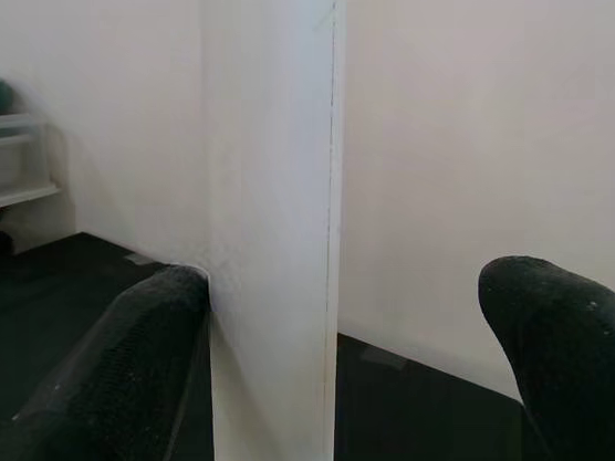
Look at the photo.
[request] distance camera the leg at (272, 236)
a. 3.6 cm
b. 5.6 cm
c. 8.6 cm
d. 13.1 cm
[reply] c.
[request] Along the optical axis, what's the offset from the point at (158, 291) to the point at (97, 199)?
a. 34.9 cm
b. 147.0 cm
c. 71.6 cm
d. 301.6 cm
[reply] c.
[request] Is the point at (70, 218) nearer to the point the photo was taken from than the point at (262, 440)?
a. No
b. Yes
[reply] a.
